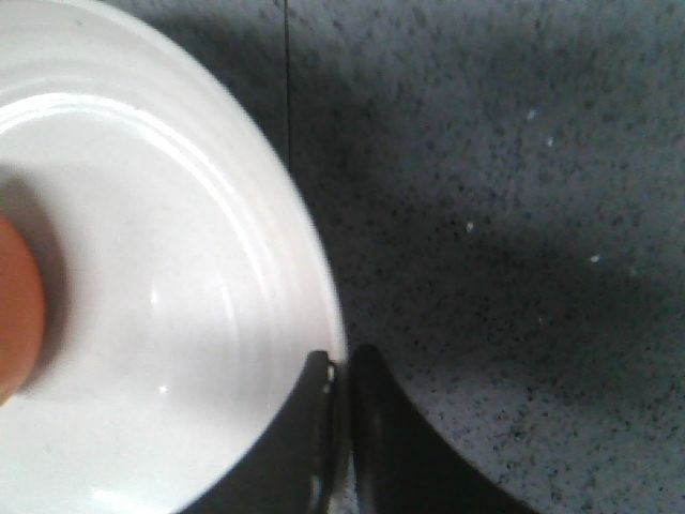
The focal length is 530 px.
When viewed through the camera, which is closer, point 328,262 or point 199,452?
point 199,452

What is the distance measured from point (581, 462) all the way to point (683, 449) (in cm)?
3.6

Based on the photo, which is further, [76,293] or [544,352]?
[544,352]

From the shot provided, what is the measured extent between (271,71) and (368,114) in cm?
4.1

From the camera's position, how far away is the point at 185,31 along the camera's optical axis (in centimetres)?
20.6

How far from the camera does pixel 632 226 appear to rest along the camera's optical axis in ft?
0.625

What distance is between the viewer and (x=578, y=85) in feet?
0.628

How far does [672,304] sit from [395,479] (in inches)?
6.54

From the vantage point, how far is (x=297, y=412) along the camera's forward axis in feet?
0.282

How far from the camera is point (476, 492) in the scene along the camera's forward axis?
0.064 m

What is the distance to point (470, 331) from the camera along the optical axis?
19.7 cm

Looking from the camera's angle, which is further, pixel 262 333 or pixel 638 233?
pixel 638 233

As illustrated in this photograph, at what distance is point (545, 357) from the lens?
19.5 centimetres

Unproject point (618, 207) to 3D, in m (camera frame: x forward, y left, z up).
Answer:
(0.191, -0.100, 0.013)

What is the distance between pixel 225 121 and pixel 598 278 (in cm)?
14.2

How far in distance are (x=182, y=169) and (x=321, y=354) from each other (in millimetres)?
80

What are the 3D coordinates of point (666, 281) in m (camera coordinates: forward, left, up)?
(0.190, -0.117, -0.013)

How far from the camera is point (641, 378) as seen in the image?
0.191 meters

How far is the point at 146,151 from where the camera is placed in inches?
6.33

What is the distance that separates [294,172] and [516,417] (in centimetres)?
12.3

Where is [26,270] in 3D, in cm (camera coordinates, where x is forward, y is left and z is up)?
(17.0, 10.0, -0.8)
